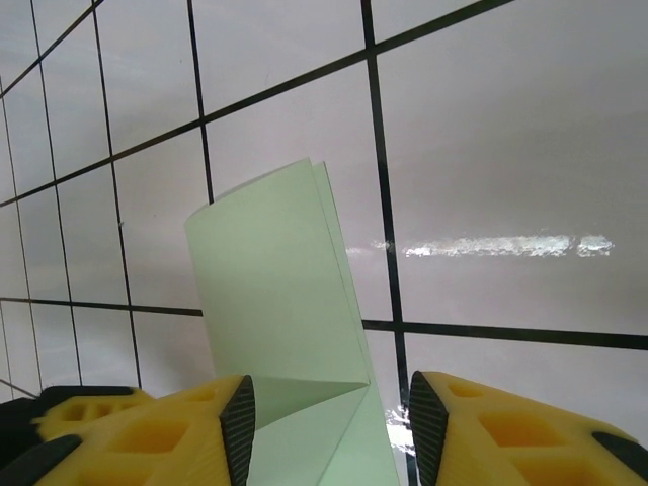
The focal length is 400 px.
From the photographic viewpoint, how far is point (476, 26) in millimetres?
121

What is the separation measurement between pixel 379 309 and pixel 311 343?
0.128 ft

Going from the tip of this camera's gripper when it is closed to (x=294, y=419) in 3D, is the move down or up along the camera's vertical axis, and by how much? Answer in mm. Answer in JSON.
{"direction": "down", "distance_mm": 45}

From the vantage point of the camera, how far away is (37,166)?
34.5cm

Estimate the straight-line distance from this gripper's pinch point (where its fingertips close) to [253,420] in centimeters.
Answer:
2.2

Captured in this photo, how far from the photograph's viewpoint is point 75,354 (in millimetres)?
333

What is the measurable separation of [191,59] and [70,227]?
19.1cm

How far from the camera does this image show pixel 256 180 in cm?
18.4

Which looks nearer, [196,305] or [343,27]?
[343,27]

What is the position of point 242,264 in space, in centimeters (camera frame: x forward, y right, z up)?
(19.5, -4.0, -0.9)

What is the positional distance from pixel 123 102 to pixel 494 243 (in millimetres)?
236

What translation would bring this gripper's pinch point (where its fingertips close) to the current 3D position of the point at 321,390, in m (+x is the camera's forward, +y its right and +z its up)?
(0.079, -0.003, -0.027)

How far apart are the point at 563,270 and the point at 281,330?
0.381ft

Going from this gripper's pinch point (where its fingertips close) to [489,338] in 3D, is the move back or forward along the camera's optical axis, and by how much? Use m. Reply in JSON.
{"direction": "forward", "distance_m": 0.034}

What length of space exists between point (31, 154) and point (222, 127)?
26.2cm

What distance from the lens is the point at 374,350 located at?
6.06 inches

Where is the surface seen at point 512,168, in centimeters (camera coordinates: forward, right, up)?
(11.9, 5.6, 2.3)

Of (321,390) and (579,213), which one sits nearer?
(579,213)

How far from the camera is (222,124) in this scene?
195mm

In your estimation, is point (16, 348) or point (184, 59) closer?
point (184, 59)

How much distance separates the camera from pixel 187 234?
220 mm

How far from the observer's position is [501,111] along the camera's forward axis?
11.9 centimetres

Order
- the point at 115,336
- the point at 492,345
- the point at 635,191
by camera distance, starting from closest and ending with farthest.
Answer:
1. the point at 635,191
2. the point at 492,345
3. the point at 115,336

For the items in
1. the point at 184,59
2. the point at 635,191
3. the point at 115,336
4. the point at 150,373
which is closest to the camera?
the point at 635,191

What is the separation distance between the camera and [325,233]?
0.163m

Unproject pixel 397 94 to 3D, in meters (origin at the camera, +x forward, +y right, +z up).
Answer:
(0.138, 0.026, 0.053)

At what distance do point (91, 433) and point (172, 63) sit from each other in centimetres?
20.3
